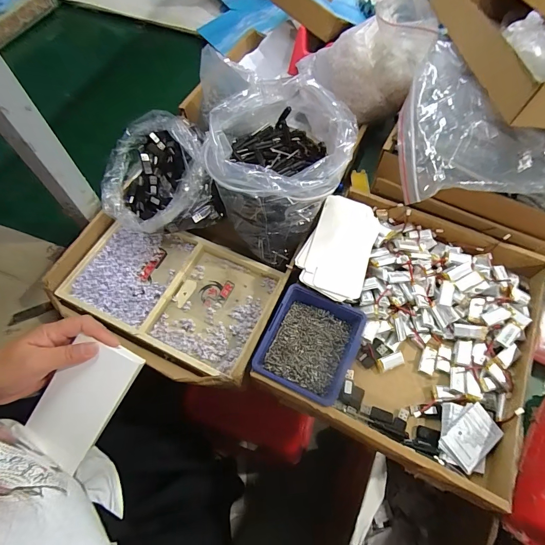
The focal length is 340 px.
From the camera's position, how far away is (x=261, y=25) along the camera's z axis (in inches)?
37.67

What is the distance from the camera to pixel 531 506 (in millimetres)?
396

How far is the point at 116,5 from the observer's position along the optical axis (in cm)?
99.7

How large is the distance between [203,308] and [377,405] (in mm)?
303

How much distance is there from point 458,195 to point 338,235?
8.64 inches

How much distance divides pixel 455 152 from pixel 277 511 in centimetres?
115.4

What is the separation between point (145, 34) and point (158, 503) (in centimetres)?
119.4

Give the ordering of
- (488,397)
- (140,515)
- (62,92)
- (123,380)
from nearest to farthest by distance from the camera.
(123,380) → (140,515) → (488,397) → (62,92)

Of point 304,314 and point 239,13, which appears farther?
point 239,13

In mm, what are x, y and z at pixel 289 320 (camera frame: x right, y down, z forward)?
(25, 72, 513)

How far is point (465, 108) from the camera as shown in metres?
0.510

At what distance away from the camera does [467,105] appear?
1.673ft

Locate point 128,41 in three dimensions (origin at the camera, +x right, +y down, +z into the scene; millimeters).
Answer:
(-453, -724, 1071)

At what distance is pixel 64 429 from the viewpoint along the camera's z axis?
340mm

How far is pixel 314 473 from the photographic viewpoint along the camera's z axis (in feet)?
3.729

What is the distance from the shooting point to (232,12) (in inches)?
37.93

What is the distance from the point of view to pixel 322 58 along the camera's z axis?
707mm

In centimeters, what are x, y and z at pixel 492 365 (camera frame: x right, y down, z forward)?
(31.7, 13.4, 49.1)

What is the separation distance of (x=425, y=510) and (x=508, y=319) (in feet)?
2.407

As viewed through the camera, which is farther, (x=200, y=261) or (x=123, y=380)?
(x=200, y=261)

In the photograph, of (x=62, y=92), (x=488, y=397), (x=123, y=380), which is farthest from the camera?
(x=62, y=92)

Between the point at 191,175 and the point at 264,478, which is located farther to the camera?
the point at 264,478

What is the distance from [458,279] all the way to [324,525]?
3.147ft
